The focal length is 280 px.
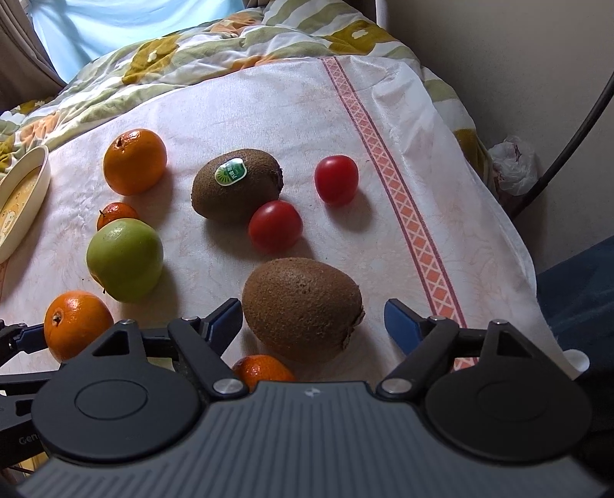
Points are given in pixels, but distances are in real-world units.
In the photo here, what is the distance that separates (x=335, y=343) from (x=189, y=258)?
0.120 m

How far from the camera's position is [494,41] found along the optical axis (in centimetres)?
49.1

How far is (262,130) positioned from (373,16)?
128.1cm

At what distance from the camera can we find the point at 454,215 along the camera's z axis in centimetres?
16.2

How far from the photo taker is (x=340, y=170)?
0.182m

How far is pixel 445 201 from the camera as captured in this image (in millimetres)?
170

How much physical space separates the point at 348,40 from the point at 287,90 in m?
0.580

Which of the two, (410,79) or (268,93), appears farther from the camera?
(268,93)

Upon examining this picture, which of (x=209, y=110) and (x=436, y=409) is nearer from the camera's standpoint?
(x=436, y=409)

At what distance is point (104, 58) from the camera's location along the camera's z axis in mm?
818

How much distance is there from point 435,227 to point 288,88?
0.211m

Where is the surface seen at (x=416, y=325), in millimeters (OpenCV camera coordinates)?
(39, 33, 97)

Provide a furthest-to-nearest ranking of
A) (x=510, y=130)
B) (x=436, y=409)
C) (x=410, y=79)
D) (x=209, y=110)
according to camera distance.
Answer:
(x=510, y=130)
(x=209, y=110)
(x=410, y=79)
(x=436, y=409)

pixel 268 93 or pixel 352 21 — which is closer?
pixel 268 93

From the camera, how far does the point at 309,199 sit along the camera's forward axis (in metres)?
0.202

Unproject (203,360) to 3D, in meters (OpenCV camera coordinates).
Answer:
(-0.029, 0.033, 0.067)

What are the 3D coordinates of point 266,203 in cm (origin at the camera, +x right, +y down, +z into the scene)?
(-2.7, -1.9, 17.3)

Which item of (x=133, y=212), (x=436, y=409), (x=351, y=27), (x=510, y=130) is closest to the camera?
(x=436, y=409)

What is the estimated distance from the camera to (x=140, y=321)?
165 mm

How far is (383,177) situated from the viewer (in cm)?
20.7

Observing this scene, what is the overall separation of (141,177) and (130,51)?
1061mm

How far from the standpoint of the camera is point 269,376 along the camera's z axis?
0.387 ft

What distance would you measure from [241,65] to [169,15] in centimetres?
90.0
